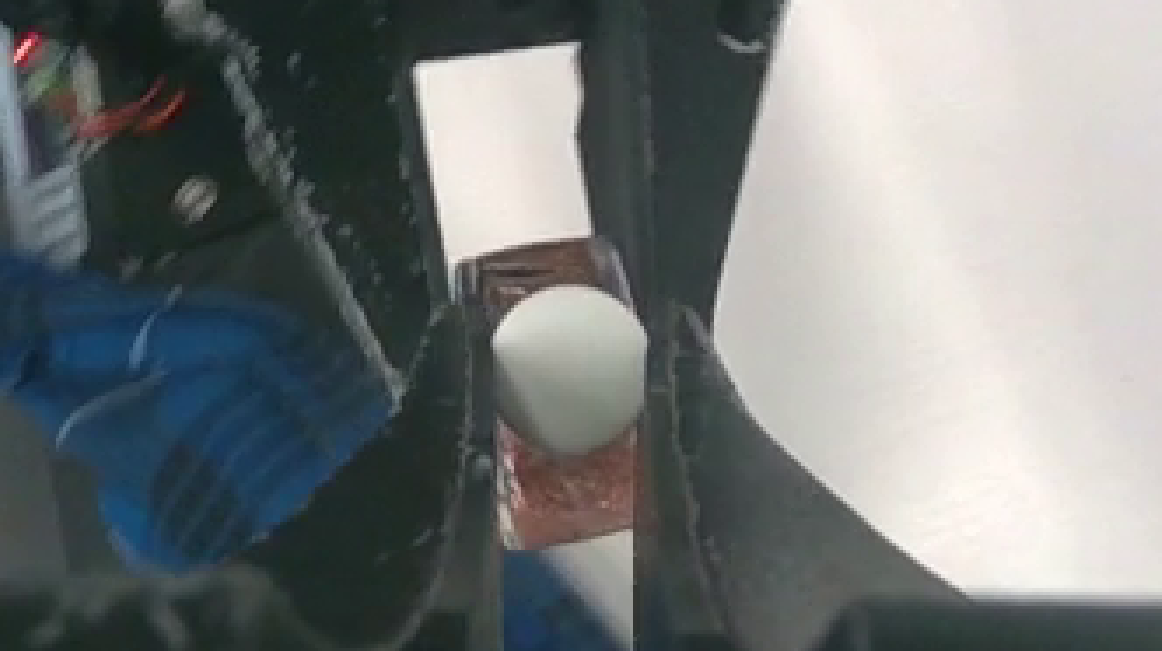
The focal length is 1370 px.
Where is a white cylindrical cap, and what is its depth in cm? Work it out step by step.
Position in the image: (568, 348)
Endpoints: (570, 285), (570, 456)
Size in the image = 456 − 285 = 171 px
Physical size ≈ 1.6 cm
Distance from the camera = focal length × physical size / size in the image = 1370 × 1.6 / 171 = 12.8 cm
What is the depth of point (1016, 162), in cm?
47.9
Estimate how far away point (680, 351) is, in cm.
12.5
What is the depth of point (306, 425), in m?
0.441
